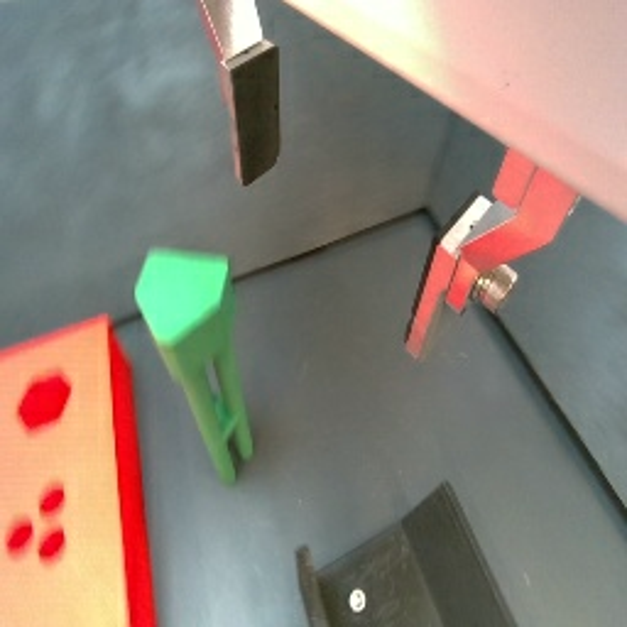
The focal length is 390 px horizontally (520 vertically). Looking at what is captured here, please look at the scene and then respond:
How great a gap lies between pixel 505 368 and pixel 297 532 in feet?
0.67

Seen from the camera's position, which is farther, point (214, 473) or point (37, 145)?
point (37, 145)

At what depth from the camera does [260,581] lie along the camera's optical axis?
0.841 ft

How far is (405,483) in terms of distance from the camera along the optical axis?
0.937ft

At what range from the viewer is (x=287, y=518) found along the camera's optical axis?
0.28 metres

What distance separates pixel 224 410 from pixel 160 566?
0.09 metres

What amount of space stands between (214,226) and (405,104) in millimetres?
211

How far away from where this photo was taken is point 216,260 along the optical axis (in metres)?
0.18

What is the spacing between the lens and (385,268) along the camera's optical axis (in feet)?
1.26

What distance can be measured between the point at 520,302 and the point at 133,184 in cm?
34.6

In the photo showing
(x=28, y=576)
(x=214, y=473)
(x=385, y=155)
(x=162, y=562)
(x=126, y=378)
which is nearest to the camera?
(x=28, y=576)

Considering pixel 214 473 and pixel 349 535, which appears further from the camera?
pixel 214 473

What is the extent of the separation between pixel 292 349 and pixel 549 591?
22.6cm

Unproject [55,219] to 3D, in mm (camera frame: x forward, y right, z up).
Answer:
(322, -212, 62)

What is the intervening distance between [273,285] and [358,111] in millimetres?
152

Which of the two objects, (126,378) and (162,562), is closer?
(162,562)

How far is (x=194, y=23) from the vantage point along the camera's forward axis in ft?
1.09

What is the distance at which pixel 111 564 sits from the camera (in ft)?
0.70

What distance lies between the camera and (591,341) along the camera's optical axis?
0.958ft

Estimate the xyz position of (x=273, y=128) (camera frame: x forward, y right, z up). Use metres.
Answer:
(0.139, -0.012, 0.051)

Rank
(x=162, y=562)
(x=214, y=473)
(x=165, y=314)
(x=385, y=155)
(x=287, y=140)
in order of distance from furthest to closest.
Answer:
(x=385, y=155) → (x=287, y=140) → (x=214, y=473) → (x=162, y=562) → (x=165, y=314)

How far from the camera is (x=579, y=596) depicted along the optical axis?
0.25 m

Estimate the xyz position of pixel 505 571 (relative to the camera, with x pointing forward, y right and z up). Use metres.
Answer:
(0.258, 0.135, -0.130)
